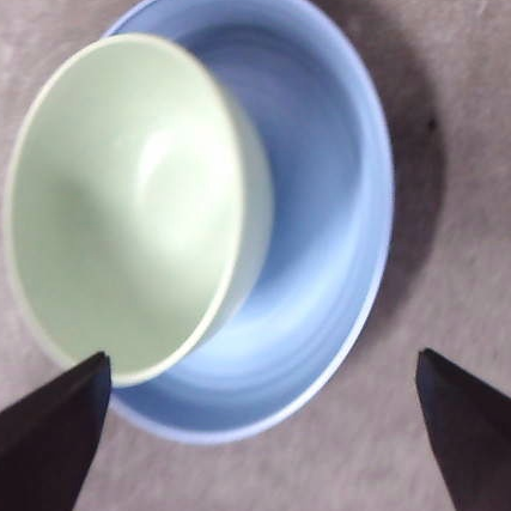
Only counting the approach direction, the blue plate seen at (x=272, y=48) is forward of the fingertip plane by 14.9 cm.
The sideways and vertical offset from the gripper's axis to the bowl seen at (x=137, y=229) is 6.6 cm left and 2.5 cm down.
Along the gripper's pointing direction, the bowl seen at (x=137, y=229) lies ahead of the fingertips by 16.0 cm.
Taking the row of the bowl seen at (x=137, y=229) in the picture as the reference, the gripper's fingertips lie below it.
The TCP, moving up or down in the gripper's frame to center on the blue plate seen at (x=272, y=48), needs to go 6.4 cm up.
